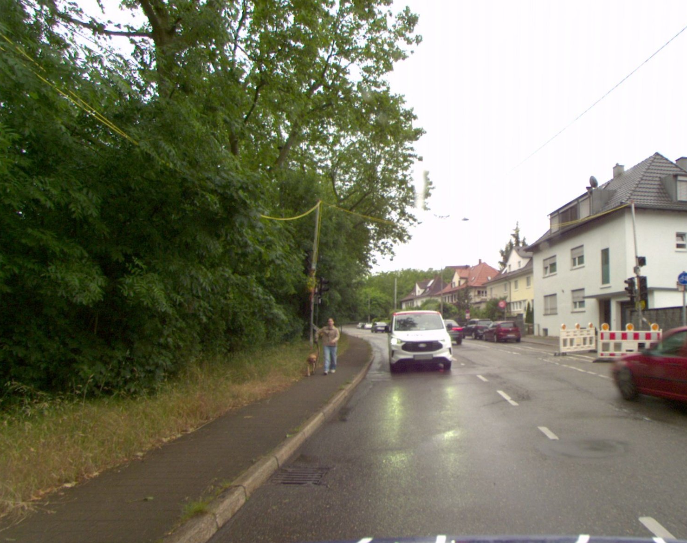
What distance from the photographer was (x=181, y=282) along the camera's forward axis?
648 centimetres

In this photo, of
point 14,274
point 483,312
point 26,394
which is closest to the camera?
point 14,274

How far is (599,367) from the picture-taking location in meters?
12.1

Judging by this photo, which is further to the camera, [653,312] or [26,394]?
[653,312]

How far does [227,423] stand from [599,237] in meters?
24.9

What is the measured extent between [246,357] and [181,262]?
379cm

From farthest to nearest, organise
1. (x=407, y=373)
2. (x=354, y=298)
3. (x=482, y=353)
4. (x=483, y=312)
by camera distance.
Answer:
1. (x=483, y=312)
2. (x=354, y=298)
3. (x=482, y=353)
4. (x=407, y=373)

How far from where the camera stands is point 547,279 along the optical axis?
31.0 m

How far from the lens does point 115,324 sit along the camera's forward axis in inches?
308

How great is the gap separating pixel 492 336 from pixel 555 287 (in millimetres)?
6912

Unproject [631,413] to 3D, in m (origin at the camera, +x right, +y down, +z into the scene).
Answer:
(5.00, 2.43, 6.24)

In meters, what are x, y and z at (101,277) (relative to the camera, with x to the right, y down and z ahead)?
(-3.47, 0.16, 7.39)

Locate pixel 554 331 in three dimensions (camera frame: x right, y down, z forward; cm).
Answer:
(1605, 440, 2942)

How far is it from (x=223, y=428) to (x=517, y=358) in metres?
12.7

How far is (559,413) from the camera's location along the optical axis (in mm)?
6607

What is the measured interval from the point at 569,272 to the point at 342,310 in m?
16.0

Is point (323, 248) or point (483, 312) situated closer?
point (323, 248)

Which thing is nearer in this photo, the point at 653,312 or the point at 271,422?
the point at 271,422

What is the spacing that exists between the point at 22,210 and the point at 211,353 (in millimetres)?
5926

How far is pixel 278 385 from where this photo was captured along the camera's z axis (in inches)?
385

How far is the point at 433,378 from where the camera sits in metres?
11.8

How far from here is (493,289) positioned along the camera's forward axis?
6066cm

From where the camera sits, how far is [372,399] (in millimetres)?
8962
